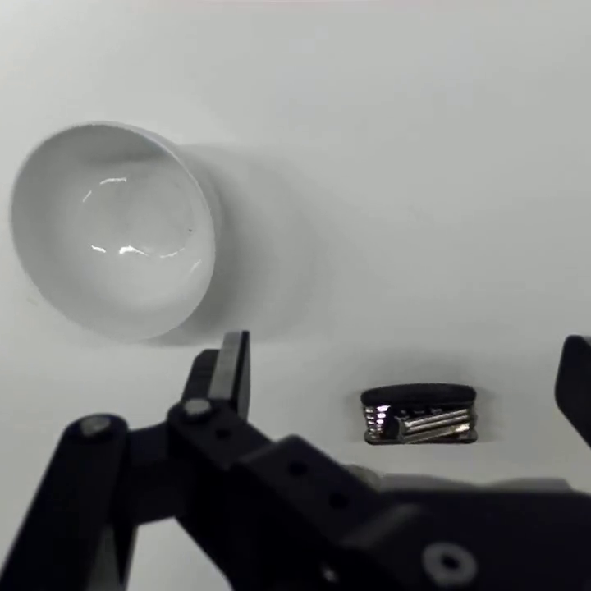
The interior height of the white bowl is 2.6 inches.
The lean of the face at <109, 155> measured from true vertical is 28 deg.
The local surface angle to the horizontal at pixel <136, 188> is 14 deg.
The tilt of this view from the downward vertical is 22 deg.
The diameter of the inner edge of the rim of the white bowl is 5.3 inches.
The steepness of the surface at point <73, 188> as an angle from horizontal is 63 deg.
